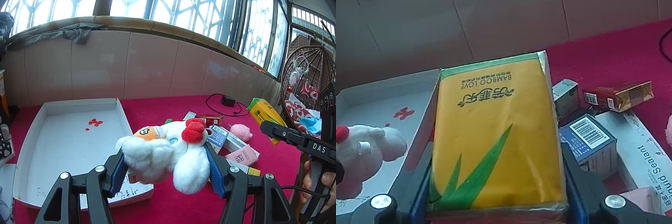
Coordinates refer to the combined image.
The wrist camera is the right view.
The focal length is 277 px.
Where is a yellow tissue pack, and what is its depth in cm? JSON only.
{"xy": [496, 136], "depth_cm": 9.9}
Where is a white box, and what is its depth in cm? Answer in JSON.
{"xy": [376, 99], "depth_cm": 53.9}
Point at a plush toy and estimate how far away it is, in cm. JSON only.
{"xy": [352, 154], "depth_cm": 17.9}
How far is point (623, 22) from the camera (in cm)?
50.6
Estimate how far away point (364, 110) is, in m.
0.52
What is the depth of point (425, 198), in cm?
8.6
